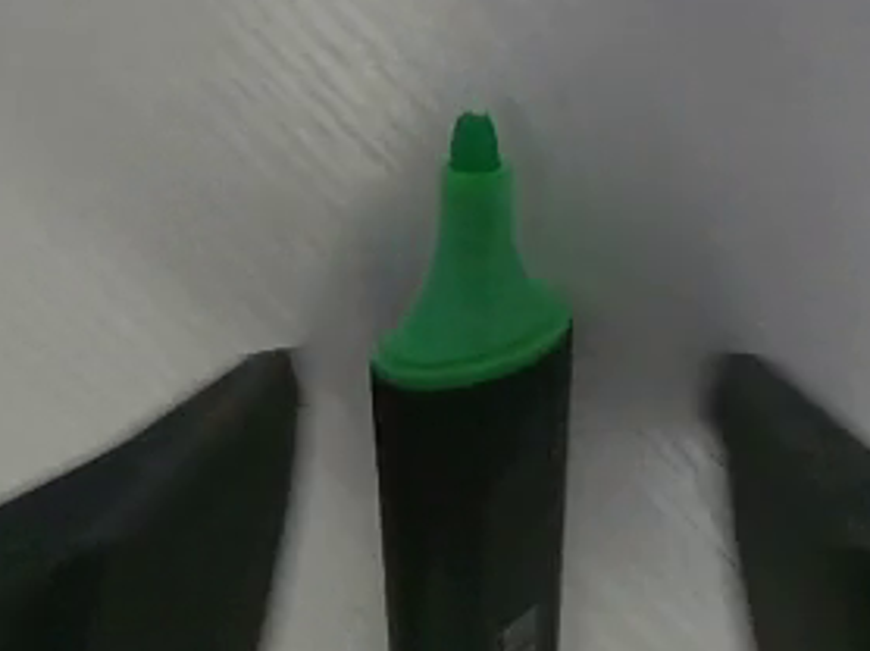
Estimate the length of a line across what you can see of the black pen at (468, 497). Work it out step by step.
True span ≈ 2.2 cm
Edge pixels: (380, 497), (564, 497)
Span in pixels = 564 - 380 = 184 px
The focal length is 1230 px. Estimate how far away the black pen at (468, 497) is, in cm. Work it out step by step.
Depth = focal length * true span / span in pixels = 1230 * 2.2 / 184 = 14.7 cm
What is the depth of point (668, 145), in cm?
13.8
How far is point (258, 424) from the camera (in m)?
0.131
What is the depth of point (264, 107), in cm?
14.4
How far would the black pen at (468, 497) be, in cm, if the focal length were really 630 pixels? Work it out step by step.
Depth = focal length * true span / span in pixels = 630 * 2.2 / 184 = 7.5 cm
